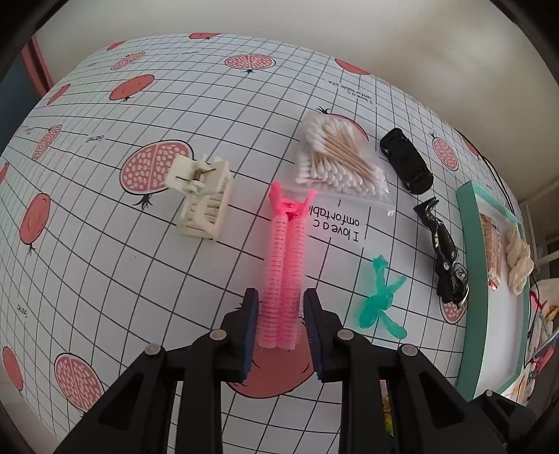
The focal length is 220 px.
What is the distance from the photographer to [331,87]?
0.761 feet

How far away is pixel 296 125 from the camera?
0.641 feet

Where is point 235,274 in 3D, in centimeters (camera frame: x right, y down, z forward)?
(-3.0, 2.3, 14.4)

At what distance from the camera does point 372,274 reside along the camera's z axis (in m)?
0.159

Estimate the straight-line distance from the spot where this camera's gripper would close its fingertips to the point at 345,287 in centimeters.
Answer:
5.5

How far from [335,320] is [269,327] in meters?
0.043

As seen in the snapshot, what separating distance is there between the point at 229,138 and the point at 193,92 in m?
0.100

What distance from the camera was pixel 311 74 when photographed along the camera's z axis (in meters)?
0.236

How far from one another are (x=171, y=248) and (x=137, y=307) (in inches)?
2.05

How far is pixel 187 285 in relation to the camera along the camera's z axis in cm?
13.7

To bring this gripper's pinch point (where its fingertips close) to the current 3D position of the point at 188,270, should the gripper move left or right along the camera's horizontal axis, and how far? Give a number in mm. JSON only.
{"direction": "left", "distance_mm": 63}

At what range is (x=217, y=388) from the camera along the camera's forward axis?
0.055m

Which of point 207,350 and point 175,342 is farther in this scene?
point 175,342

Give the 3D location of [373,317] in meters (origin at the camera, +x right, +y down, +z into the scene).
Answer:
(0.069, 0.056, 0.138)

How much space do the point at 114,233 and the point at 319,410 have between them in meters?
0.212

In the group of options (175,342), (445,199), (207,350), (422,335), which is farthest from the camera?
(445,199)

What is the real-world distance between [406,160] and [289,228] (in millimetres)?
153

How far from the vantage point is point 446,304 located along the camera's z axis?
0.534 ft

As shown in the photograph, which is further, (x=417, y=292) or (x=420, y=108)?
(x=420, y=108)

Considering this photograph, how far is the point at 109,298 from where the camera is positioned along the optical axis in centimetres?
12.2

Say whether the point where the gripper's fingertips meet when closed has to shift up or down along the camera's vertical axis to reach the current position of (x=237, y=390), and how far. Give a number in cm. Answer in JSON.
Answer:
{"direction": "down", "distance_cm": 6.9}

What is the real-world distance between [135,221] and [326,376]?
165 mm

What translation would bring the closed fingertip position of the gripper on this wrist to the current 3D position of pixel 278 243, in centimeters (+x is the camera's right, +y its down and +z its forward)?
(0.0, -3.3, 0.0)

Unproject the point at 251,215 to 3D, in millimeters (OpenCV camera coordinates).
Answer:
(-21, -18, 159)

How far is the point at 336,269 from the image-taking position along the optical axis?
6.15 inches

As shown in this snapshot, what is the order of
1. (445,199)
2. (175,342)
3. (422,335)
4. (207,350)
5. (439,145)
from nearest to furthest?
(207,350), (175,342), (422,335), (445,199), (439,145)

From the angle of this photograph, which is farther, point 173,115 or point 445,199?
point 445,199
